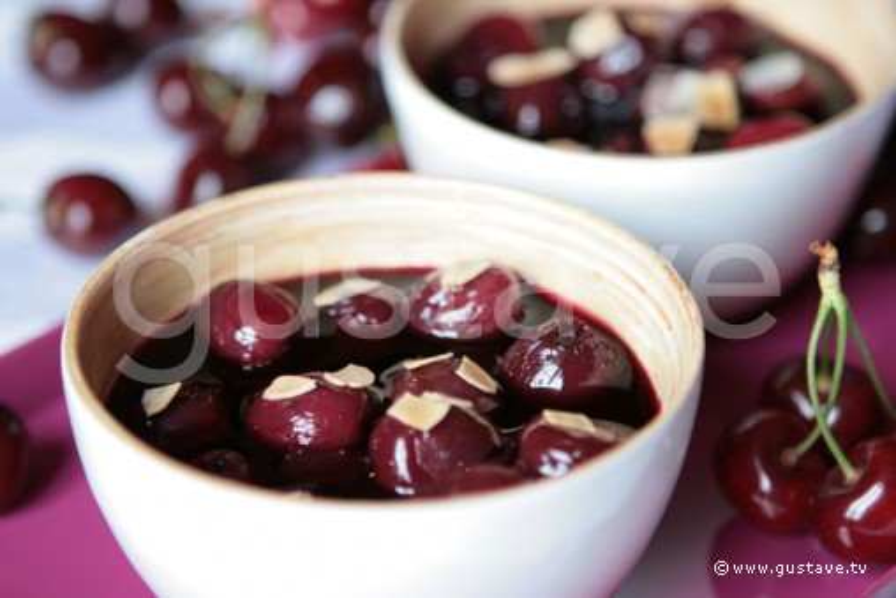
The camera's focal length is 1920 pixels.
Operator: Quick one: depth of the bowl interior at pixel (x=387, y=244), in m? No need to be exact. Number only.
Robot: 0.38
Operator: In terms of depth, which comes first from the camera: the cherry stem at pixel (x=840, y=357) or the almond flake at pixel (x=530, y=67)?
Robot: cherry stem
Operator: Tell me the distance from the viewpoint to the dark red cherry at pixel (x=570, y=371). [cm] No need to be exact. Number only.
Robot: 34
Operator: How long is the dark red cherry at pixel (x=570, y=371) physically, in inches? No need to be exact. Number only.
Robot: 1
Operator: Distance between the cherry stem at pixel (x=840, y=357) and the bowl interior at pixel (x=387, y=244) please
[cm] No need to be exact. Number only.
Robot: 9
